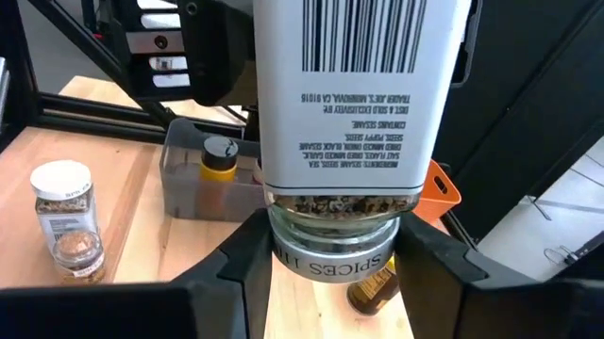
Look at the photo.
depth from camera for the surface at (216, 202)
0.41 meters
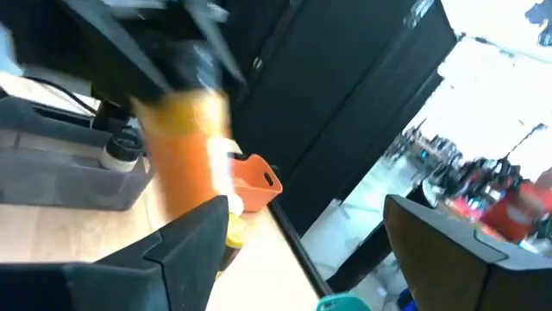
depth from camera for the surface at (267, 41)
1.25 meters
